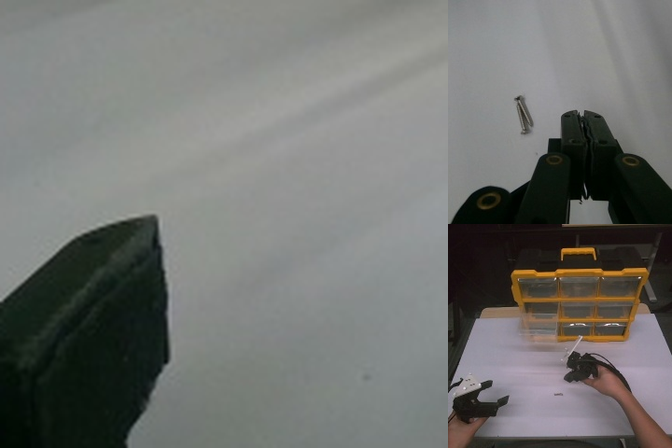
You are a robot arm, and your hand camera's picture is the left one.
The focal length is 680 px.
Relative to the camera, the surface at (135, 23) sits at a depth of 11.1 in.
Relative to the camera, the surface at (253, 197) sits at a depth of 8.8 in.
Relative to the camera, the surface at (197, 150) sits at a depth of 9.4 in.
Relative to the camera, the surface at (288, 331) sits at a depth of 7.7 in.
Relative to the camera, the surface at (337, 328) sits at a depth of 7.6 in.
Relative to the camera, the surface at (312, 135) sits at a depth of 9.4 in.
